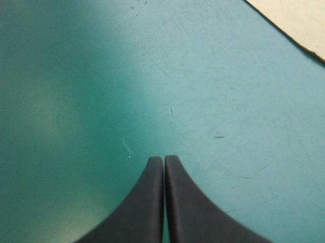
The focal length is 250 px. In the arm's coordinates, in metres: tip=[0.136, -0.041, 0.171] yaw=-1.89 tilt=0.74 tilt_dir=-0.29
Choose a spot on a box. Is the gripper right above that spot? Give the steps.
Box: at (300, 21)
Where the gripper would land: (166, 190)
Error right in the image ~ 0.142 m
Error up in the image ~ 0.163 m
Image right, in the arm's axes = (cos(yaw), sin(yaw)) = (cos(-1.89), sin(-1.89)) = (-0.314, -0.949)
Image up, in the arm's axes = (-sin(yaw), cos(yaw)) = (0.949, -0.314)
Move = error right * image right + error up * image up = 0.142 * (-0.314, -0.949) + 0.163 * (0.949, -0.314) = (0.110, -0.186) m
Goal = tip + move = (0.136, -0.041) + (0.110, -0.186) = (0.246, -0.227) m
Distance to move = sqrt(0.110**2 + (-0.186)**2) = 0.216 m
Lined up (within 0.02 m)? 0.216 >= 0.02, so no
